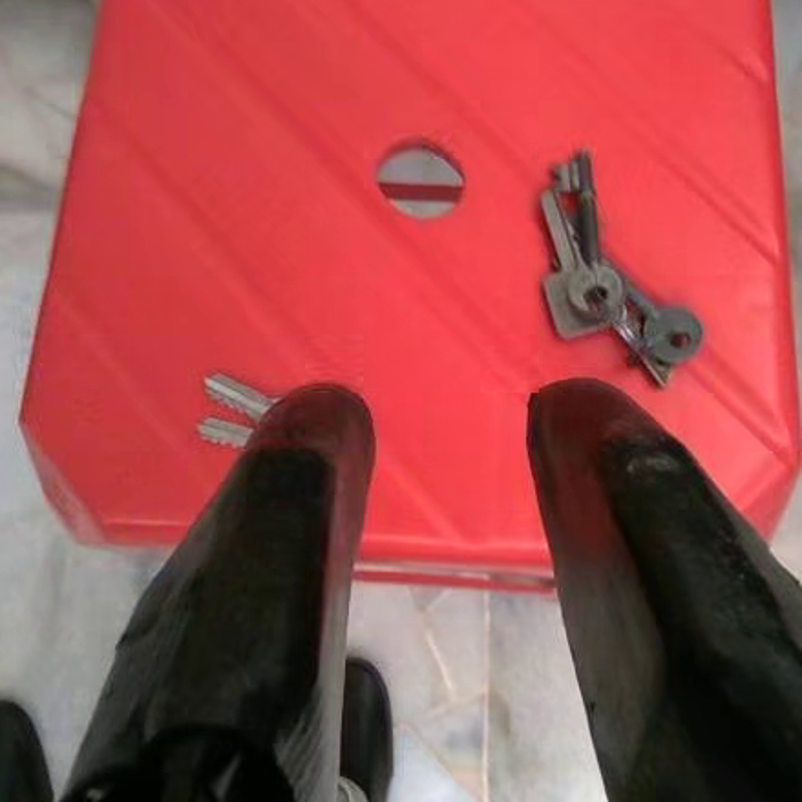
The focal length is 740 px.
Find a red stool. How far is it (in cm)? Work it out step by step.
Position in the image: (273, 57)
Opposite edges: (53, 255), (786, 255)
Size in pixels = 786 - 53 = 733 px
True size ≈ 25.8 cm
Depth = focal length × true size / size in pixels = 740 × 25.8 / 733 = 26.0 cm
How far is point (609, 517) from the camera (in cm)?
6.7
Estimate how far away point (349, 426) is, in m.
0.085
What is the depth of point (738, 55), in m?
0.276
